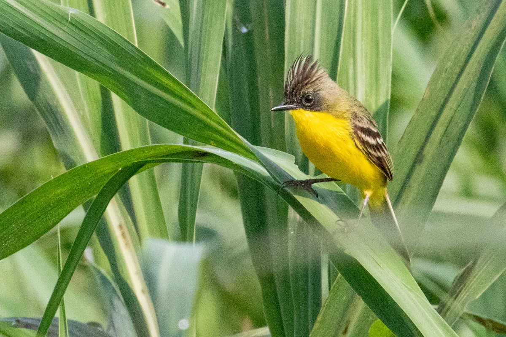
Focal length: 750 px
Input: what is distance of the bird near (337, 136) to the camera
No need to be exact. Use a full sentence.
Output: The bird near (337, 136) lies at roughly 310 mm from the camera.
